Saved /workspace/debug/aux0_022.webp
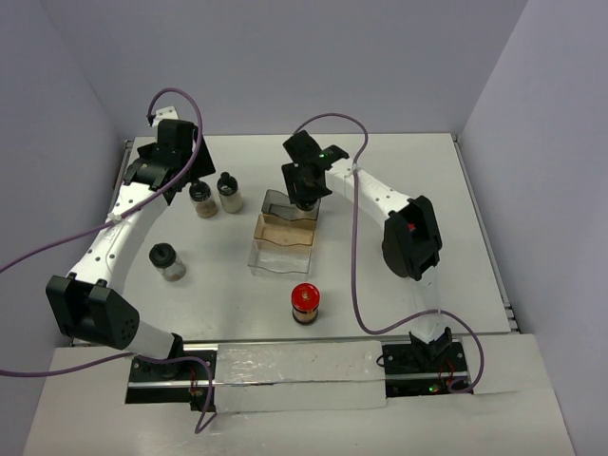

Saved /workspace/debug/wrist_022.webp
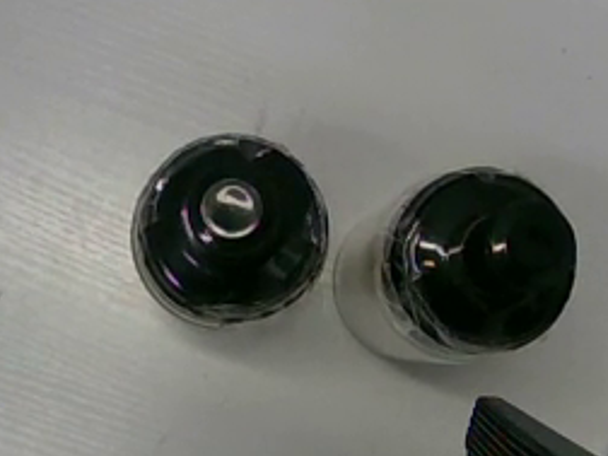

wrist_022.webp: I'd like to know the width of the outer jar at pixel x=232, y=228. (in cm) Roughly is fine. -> I'd estimate 6 cm.
